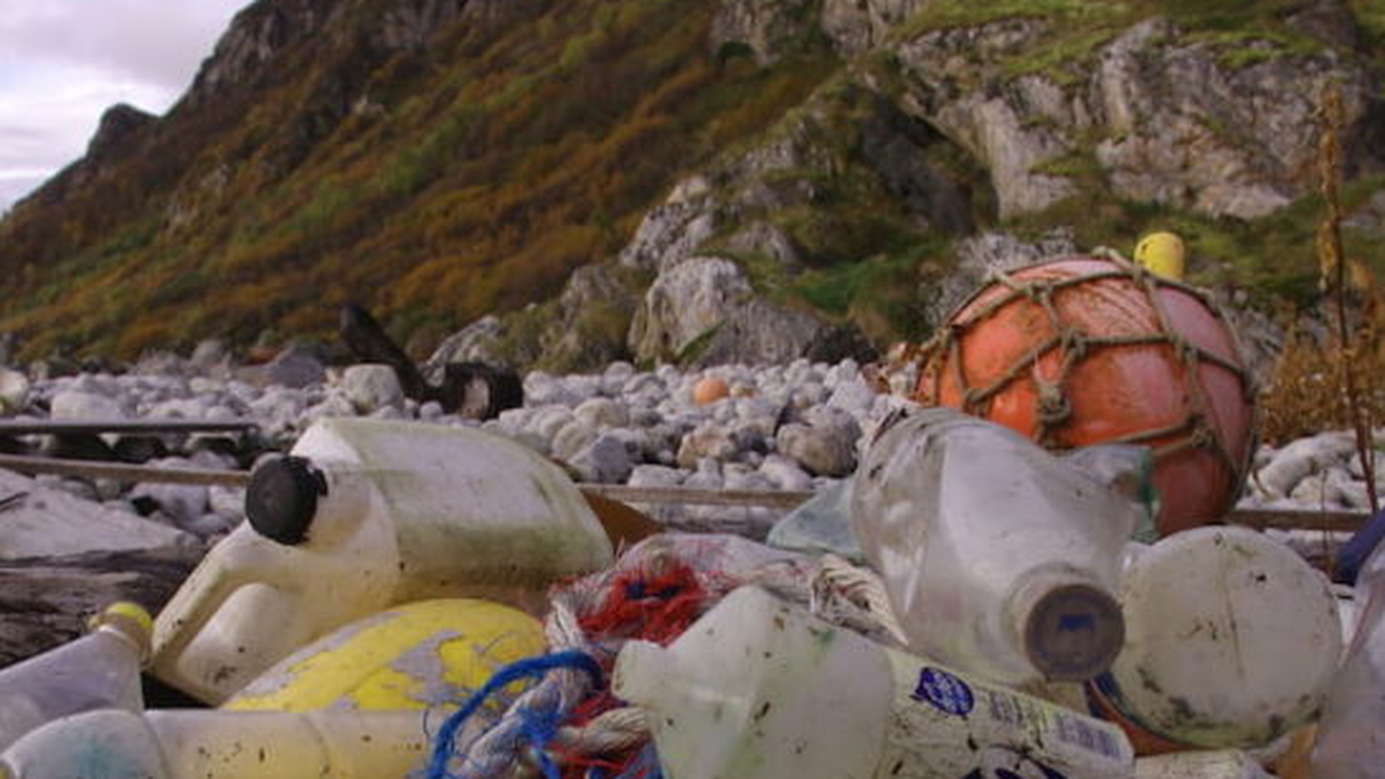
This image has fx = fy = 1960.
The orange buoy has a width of 0.22 m.
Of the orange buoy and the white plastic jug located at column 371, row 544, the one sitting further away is the orange buoy.
